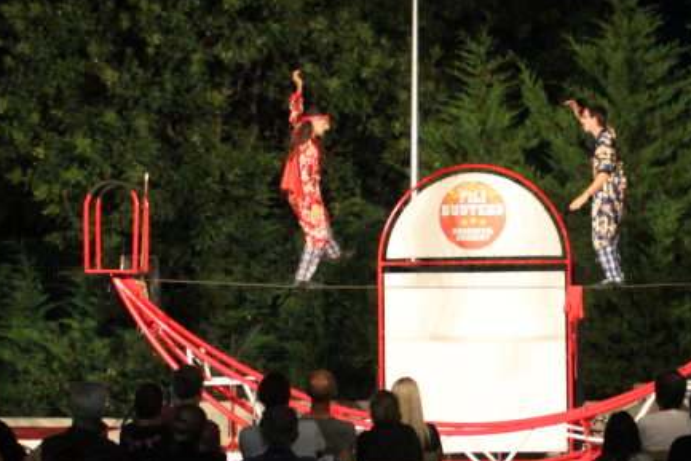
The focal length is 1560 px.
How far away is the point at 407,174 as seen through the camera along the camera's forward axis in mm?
22471

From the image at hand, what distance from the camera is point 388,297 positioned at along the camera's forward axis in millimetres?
13797

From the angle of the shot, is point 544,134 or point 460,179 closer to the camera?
point 460,179

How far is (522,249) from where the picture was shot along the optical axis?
1360 cm

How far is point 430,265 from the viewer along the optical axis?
45.0ft

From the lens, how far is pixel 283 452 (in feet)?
24.0

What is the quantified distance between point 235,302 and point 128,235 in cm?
161

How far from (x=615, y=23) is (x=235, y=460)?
9379 millimetres

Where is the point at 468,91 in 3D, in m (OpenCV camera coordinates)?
(1.67, -1.88, 21.24)

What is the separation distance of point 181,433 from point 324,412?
1.38 meters

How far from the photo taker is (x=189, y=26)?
20.0 metres

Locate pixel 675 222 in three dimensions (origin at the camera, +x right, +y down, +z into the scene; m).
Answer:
(3.83, -0.10, 17.94)

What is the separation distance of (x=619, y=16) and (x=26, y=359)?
8239 millimetres

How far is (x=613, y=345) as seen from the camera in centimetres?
1824

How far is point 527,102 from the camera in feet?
65.4

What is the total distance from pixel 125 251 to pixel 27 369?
213 centimetres

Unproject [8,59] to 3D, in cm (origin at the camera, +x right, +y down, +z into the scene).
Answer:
(-424, -214, 2039)

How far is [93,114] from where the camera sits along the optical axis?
798 inches

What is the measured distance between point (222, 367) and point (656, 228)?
623 centimetres

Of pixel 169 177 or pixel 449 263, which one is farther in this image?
pixel 169 177

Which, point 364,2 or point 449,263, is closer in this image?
point 449,263
